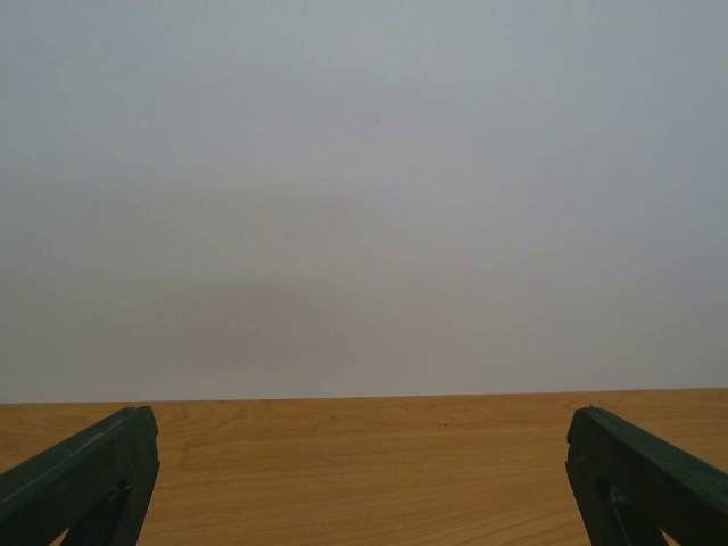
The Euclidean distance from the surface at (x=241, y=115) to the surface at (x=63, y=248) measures 202 mm.
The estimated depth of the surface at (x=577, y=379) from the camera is 582 mm.
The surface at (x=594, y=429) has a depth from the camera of 85 mm.
